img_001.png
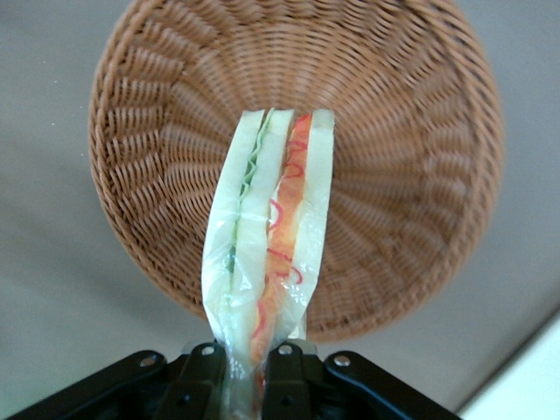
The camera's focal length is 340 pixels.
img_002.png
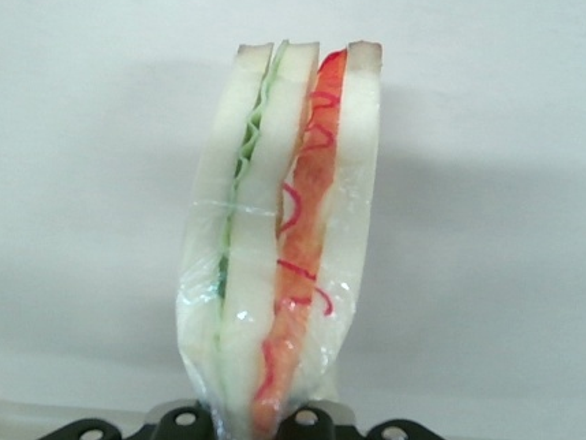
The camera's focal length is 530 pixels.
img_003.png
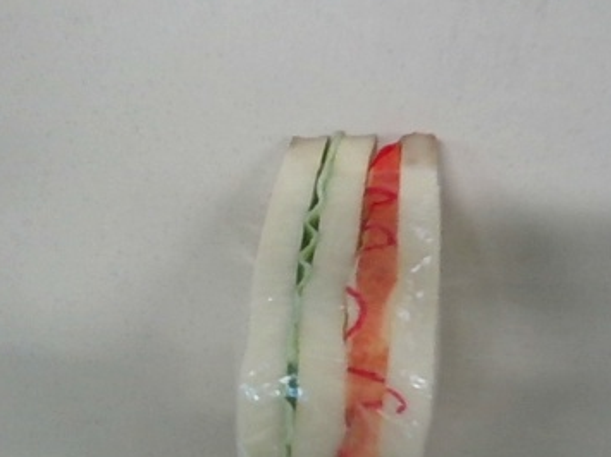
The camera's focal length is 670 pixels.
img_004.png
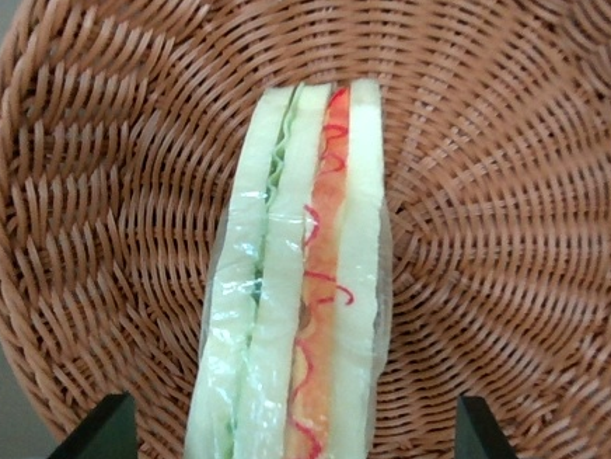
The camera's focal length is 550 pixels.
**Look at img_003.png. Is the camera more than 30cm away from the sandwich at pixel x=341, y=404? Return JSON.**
{"answer": false}

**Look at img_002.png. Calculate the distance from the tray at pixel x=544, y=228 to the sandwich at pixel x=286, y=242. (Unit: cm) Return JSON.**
{"answer_cm": 17.3}

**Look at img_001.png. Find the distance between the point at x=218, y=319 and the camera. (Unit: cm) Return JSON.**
{"answer_cm": 12.6}

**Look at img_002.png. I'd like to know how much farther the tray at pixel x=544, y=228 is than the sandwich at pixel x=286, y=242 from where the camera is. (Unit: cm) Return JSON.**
{"answer_cm": 12.2}

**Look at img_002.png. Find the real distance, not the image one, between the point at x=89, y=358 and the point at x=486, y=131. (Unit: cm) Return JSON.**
{"answer_cm": 22.5}

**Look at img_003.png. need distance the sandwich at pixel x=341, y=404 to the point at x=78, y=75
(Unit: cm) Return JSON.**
{"answer_cm": 14.0}

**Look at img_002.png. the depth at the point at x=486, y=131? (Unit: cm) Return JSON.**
{"answer_cm": 23.8}

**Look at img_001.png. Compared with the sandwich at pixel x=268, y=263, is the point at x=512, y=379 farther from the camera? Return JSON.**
{"answer": true}

